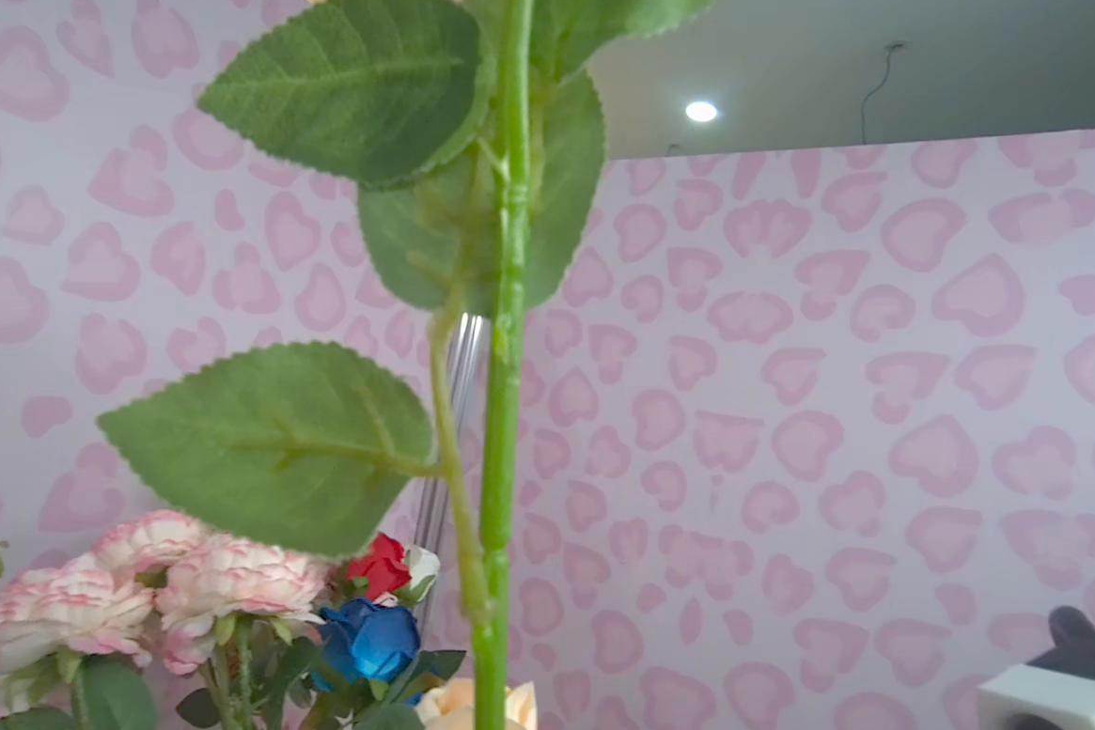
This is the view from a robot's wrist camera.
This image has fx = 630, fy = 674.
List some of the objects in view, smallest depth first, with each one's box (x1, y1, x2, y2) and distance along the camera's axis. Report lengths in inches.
- pink flower: [156, 531, 330, 676], 11.2 in
- pink flower: [91, 510, 211, 581], 12.7 in
- blue rose: [321, 598, 421, 683], 13.3 in

